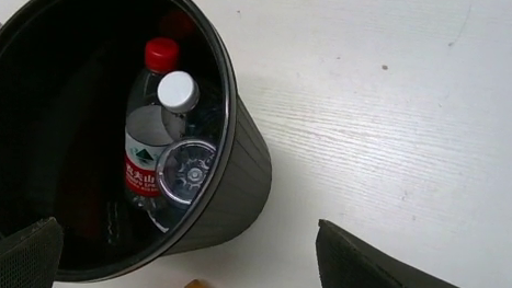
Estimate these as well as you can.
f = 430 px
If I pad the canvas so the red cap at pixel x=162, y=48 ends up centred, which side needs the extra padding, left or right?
left
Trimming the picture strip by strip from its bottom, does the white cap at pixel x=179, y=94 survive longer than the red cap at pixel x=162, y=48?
no
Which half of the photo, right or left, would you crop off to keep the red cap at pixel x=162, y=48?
right
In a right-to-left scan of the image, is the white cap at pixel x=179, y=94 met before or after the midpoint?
after
